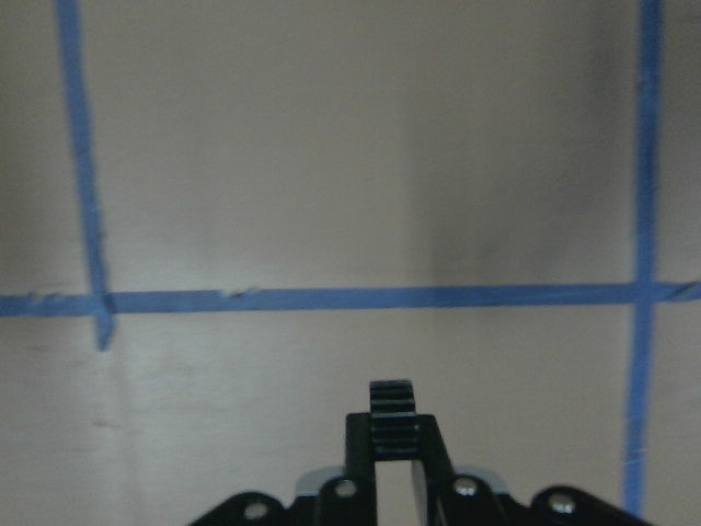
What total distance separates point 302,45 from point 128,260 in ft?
0.40

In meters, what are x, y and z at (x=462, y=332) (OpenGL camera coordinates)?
(0.051, -0.032, -0.236)

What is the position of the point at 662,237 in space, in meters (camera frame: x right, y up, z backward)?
(0.140, 0.012, -0.230)

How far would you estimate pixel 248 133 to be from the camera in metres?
0.22

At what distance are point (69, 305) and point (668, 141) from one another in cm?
27.7

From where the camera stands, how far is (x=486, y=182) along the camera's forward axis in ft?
0.74

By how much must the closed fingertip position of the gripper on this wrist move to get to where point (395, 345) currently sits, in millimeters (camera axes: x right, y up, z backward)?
(8, 19, -76)

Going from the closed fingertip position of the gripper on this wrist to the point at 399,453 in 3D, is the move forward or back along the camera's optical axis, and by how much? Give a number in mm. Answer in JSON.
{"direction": "back", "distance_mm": 20}

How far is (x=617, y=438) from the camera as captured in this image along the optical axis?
0.807 feet

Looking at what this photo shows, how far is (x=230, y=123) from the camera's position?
21.9 centimetres

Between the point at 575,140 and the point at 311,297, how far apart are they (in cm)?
13.5

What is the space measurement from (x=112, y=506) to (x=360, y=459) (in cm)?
18.2

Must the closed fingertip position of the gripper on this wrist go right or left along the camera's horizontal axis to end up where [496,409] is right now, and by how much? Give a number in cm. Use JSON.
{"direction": "right", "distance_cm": 5.7}

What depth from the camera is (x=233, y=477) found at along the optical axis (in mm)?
246

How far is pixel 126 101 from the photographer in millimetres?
217

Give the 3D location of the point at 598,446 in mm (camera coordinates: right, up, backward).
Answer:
(119, -89, -246)

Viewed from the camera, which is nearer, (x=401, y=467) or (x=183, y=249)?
(x=183, y=249)

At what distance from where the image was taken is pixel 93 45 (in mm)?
213

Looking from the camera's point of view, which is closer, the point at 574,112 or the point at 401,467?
the point at 574,112

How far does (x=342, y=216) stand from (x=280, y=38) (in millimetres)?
79

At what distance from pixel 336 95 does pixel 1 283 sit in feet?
0.56

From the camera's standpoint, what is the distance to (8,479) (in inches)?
9.62

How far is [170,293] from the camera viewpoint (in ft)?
0.76

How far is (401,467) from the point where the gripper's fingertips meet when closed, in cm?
9.8
